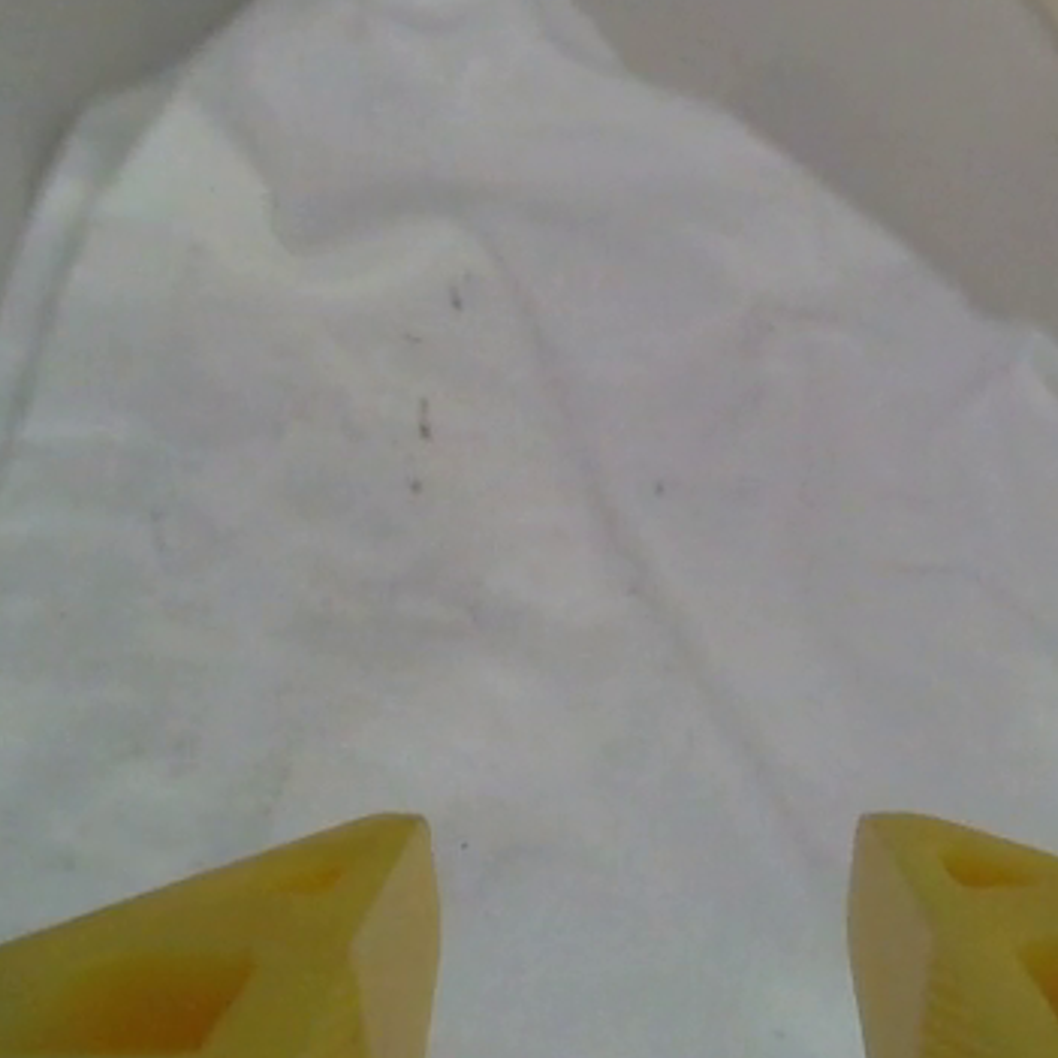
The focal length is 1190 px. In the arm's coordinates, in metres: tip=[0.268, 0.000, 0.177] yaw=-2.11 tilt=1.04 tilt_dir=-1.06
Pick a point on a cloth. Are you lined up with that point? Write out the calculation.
Cloth: pixel (459, 447)
Spot straight below the gripper: (62, 907)
Offset right in the picture ≈ 0.073 m
Offset up in the picture ≈ 0.104 m
Picture right, in the arm's axes = (cos(yaw), sin(yaw)) = (cos(-2.11), sin(-2.11)) = (-0.513, -0.858)
Picture up, in the arm's axes = (-sin(yaw), cos(yaw)) = (0.858, -0.513)
Move = offset right × picture right + offset up × picture up = 0.073 × (-0.513, -0.858) + 0.104 × (0.858, -0.513) = (0.052, -0.116) m
Target = tip + move = (0.268, 0.000) + (0.052, -0.116) = (0.320, -0.116) m
Length of the move = √(0.052² + (-0.116)²) = 0.127 m
Lined up (within 0.02 m)? 0.127 ≥ 0.02, so no
